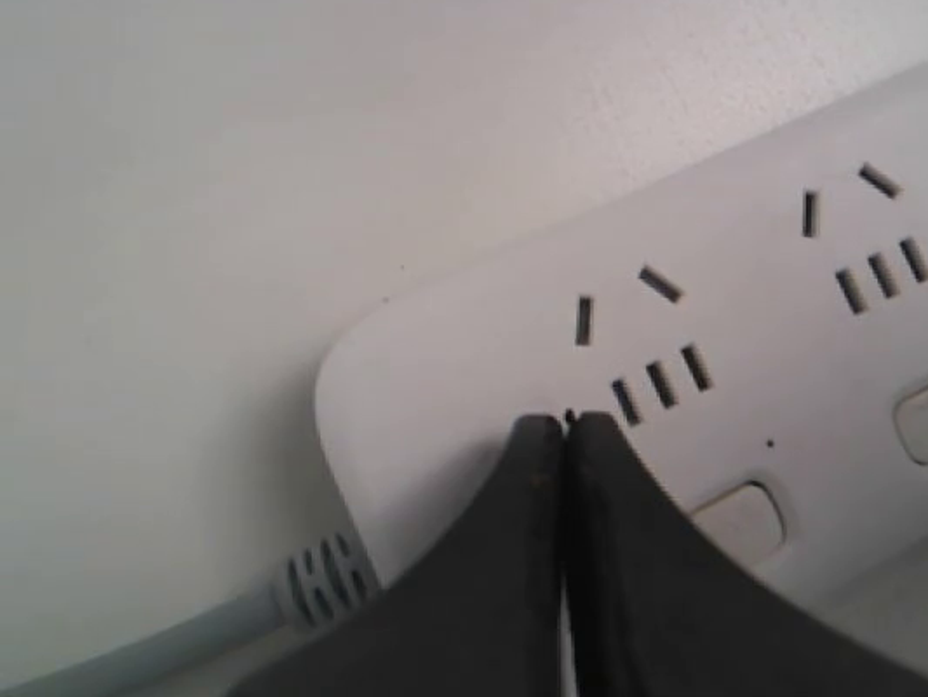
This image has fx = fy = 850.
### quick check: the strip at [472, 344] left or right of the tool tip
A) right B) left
B

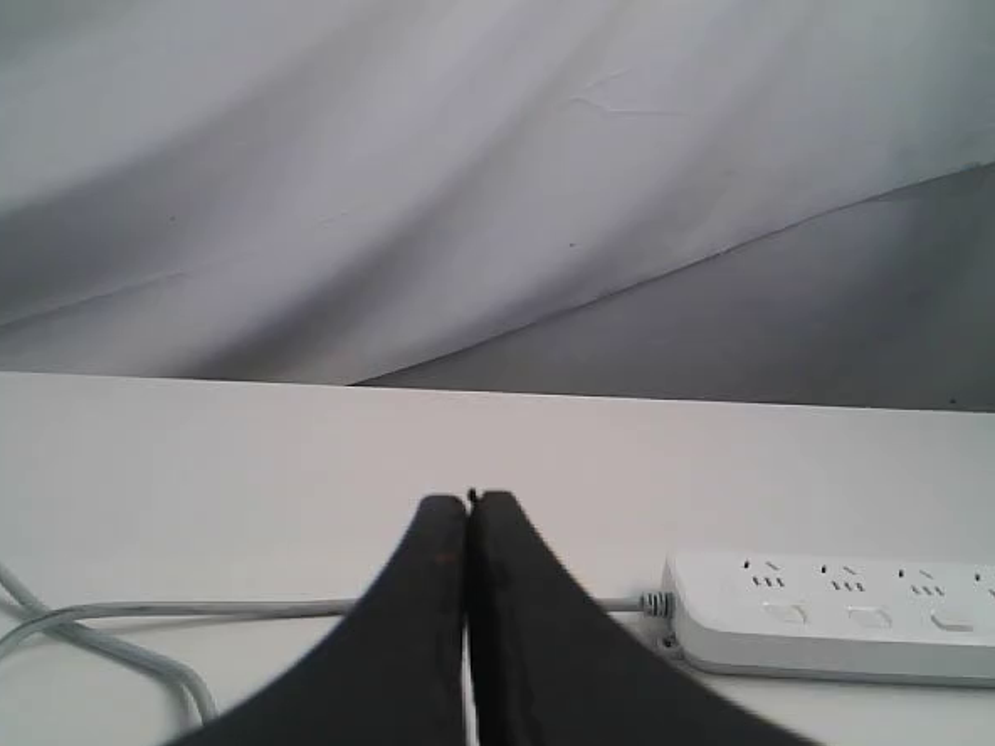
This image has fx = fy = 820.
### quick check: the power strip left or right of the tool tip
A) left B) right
B

